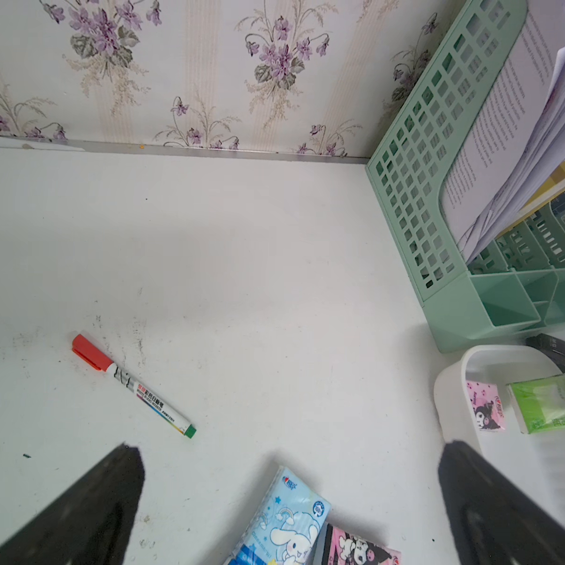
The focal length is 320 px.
- offset to the blue packet at [287, 522], gripper frame: left by 5 mm, then down by 208 mm, then forward by 91 mm
- range to the marker pen at [90, 354] from gripper tips: 283 mm
- lateral move to align with the green packet at [548, 403]: right by 287 mm
